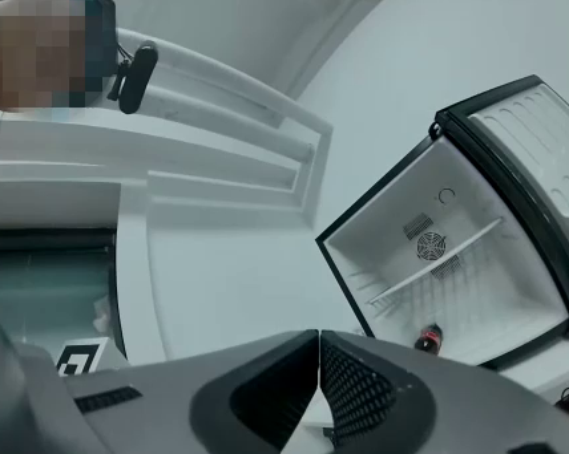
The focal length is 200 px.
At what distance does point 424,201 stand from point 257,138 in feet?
2.99

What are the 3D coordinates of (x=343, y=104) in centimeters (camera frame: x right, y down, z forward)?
(37.0, -82.8, 117.5)

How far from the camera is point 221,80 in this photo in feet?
2.52

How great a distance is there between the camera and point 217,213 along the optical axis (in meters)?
0.99

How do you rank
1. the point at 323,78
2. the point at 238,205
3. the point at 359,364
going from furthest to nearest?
the point at 323,78 → the point at 238,205 → the point at 359,364

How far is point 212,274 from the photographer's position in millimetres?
770

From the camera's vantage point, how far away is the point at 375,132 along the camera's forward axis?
3.151 feet

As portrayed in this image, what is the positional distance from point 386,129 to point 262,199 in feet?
2.68

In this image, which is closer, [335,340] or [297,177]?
[335,340]

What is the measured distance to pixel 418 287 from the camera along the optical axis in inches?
19.36

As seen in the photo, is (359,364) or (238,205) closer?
(359,364)

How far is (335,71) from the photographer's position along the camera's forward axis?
1.27 meters

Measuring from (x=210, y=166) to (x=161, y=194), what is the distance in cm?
34.5

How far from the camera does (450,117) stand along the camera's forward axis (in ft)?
0.82

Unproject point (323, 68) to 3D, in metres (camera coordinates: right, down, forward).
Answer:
(0.279, -1.328, 1.394)

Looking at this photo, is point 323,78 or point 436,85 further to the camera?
point 323,78

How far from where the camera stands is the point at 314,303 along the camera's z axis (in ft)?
3.02

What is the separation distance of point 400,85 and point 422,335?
1184 mm

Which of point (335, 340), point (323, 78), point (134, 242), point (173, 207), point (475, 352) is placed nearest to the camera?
point (335, 340)

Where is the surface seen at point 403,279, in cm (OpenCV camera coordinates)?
(36.1, 16.3, 53.0)

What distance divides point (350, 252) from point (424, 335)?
29.8 cm

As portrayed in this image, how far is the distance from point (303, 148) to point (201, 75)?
0.72 meters

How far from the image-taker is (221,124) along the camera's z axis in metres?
0.94
